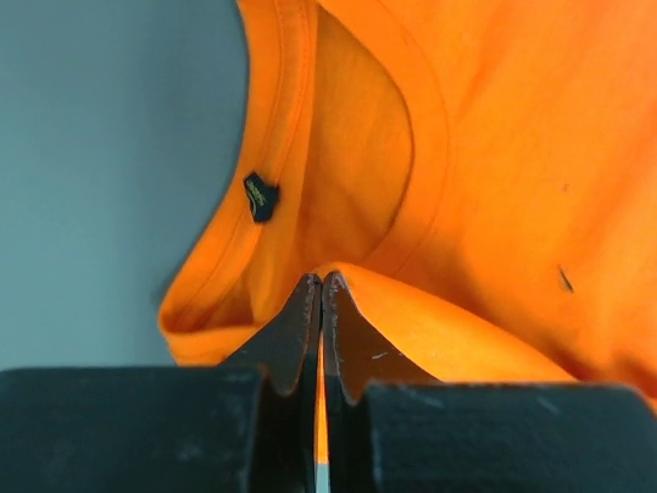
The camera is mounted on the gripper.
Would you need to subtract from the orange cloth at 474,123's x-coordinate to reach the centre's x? yes
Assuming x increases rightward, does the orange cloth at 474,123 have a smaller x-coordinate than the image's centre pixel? no
